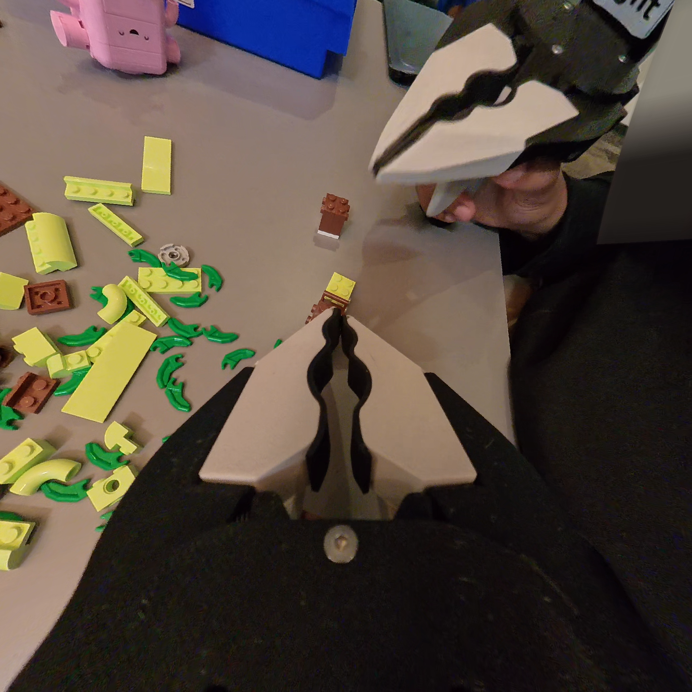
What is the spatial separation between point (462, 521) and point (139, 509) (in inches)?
2.54

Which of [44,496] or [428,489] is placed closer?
[428,489]

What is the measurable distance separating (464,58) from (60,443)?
248 mm

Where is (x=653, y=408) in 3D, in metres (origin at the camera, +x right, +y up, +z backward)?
(0.166, -0.034, -0.156)

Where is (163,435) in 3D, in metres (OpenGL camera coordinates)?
(-0.089, -0.044, -0.142)

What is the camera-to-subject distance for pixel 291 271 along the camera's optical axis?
0.20 meters

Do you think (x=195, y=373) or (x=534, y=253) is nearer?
(x=195, y=373)

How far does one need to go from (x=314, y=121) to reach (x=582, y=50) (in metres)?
0.19

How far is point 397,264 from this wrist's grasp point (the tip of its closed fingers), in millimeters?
96

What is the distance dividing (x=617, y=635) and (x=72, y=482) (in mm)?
180

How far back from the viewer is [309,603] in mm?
43

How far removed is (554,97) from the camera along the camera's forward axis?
133mm

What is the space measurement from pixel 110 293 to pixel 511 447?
7.36 inches

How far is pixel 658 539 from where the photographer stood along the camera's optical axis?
5.38 inches

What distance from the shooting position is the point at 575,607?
0.05 m

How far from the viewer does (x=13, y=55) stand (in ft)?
0.64

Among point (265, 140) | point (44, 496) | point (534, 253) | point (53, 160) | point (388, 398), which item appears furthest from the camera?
point (534, 253)

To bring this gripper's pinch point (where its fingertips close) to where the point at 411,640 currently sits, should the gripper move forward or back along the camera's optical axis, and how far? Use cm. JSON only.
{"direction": "back", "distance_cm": 11.2}

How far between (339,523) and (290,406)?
0.04 meters

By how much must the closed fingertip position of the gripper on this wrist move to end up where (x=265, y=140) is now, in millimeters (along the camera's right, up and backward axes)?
(-65, 151, -81)

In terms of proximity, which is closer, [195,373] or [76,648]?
[76,648]

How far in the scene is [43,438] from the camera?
12.9 cm

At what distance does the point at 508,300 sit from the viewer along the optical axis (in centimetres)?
27.3

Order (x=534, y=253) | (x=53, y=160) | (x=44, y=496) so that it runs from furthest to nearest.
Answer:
(x=534, y=253)
(x=53, y=160)
(x=44, y=496)

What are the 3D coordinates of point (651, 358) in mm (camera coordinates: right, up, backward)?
(176, -7, -167)

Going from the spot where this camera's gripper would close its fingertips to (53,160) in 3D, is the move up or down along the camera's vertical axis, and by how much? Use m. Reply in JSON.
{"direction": "up", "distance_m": 0.099}

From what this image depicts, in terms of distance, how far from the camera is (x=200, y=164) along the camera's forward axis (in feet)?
0.68
